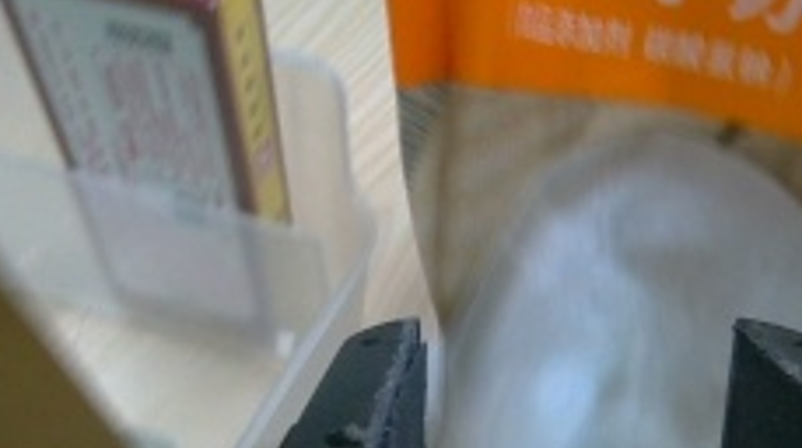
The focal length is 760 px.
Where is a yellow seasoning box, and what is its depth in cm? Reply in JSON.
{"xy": [138, 12], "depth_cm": 18.0}
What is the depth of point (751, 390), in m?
0.099
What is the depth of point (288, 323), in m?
0.248
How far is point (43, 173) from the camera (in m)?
0.227
